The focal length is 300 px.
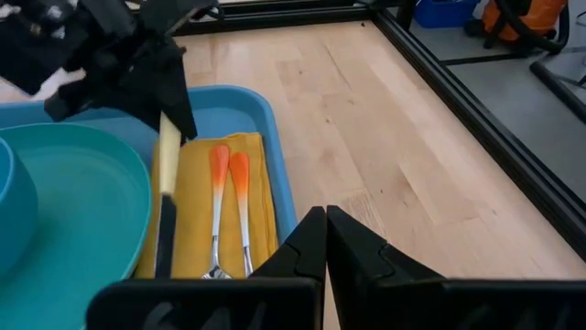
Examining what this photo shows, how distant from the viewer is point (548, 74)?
6.317 feet

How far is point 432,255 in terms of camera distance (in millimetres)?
259

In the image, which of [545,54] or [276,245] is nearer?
[276,245]

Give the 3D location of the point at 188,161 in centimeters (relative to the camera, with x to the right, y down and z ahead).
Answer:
(-11.1, -0.5, 31.0)

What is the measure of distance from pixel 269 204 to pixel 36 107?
0.30 meters

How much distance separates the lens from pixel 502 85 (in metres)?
1.86

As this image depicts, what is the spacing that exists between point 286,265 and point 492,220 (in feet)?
0.97

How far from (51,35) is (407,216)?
309 millimetres

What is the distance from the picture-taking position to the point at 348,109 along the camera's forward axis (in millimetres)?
384

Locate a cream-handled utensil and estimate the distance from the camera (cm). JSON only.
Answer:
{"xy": [168, 157], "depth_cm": 25.2}

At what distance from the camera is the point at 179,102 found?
0.860ft

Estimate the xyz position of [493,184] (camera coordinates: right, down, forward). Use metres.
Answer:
(0.211, 0.019, 0.311)

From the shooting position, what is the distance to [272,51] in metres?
0.47

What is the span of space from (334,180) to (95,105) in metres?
0.23

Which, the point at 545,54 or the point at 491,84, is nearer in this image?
the point at 491,84

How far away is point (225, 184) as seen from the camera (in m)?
0.29

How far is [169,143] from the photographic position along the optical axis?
0.26 m

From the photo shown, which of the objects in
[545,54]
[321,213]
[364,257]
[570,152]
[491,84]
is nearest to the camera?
[364,257]

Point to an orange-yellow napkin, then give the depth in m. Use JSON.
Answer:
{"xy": [198, 198], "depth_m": 0.283}
